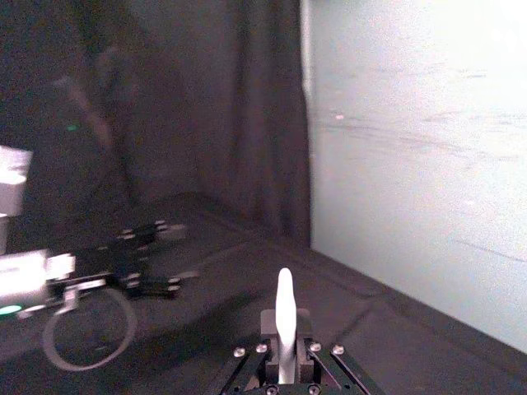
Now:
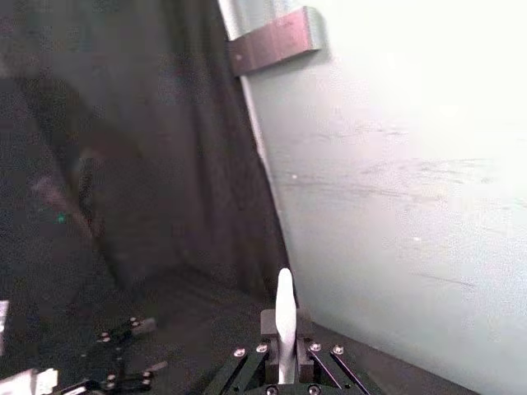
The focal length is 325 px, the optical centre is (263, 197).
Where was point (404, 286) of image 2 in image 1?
[438, 252]
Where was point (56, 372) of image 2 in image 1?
[73, 258]
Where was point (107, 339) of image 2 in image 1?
[129, 236]
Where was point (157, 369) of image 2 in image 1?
[185, 277]
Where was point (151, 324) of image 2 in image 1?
[180, 231]
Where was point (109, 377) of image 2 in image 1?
[130, 275]
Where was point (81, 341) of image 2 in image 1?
[87, 247]
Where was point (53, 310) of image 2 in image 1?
[60, 213]
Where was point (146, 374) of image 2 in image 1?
[173, 280]
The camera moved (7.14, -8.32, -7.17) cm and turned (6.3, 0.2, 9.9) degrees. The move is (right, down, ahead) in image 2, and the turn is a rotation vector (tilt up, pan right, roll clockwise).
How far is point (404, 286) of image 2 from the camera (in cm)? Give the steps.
In image 1: (438, 252)
Lens distortion: small
Without the rotation = (438, 252) rotated by (-6.3, -0.2, -9.9) degrees = (450, 257)
Disparity in x = 450 - 404 = 46 px
Pixels from centre = 450 - 263 = 187 px
Depth = (focal length * move right - pixels from centre * move ahead) / disparity = (325 * 7.14 - 187 * (-7.17)) / 46 = (2320.5 - (-1340.79)) / 46 = 3661.29 / 46 = 79.6 cm
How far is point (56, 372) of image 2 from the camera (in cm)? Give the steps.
In image 1: (73, 258)
Lens distortion: small
Without the rotation = (73, 258) rotated by (-6.3, -0.2, -9.9) degrees = (82, 329)
Disparity in y = 329 - 372 = -43 px
Pixels from centre = 329 - 197 = 132 px
Depth = (focal length * move down - pixels from centre * move ahead) / disparity = (325 * (-8.32) - 132 * (-7.17)) / (-43) = (-2704 - (-946.44)) / (-43) = -1757.56 / (-43) = 40.9 cm
